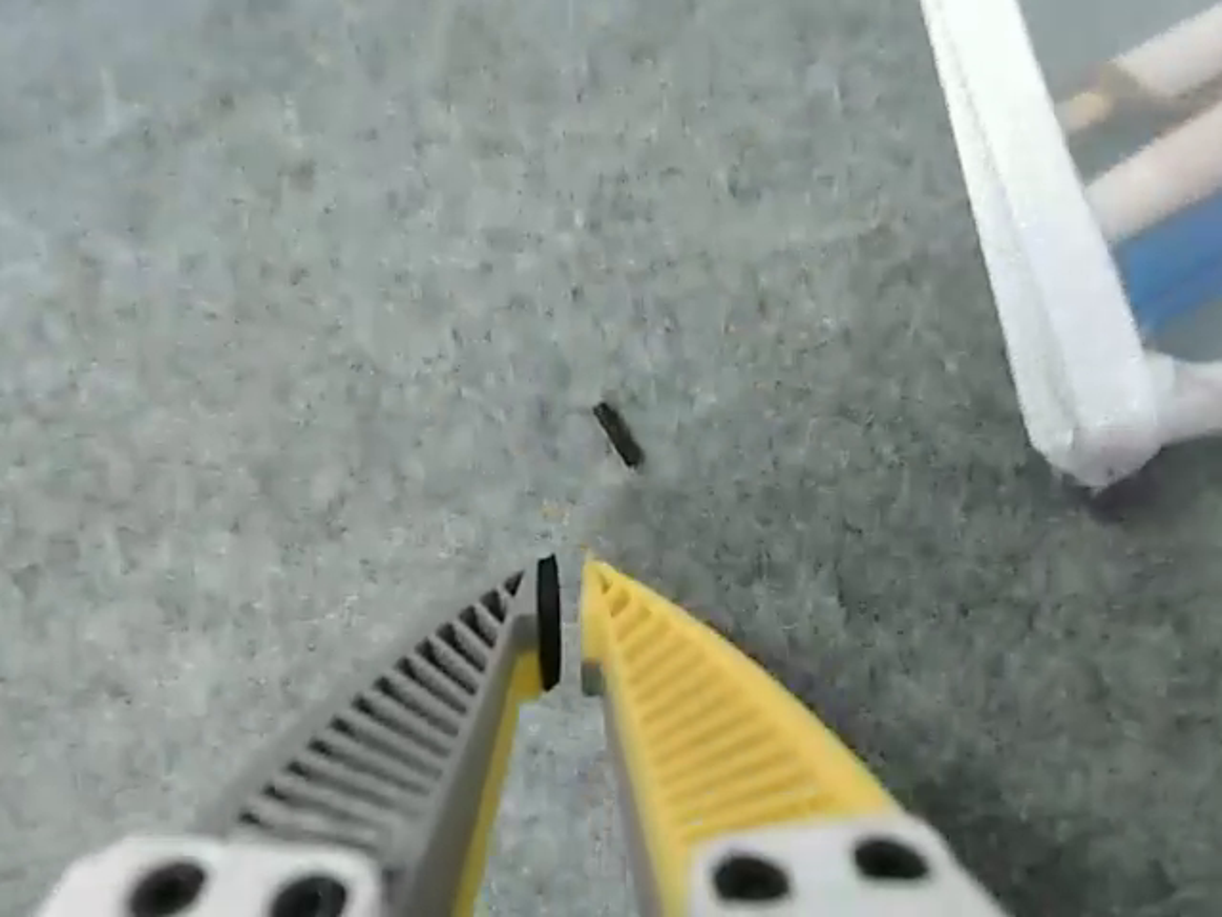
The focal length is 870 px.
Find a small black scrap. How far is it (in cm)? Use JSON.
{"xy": [615, 432], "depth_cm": 15.1}
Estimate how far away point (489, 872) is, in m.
0.14
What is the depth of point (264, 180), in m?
0.17
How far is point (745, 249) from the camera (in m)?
0.15
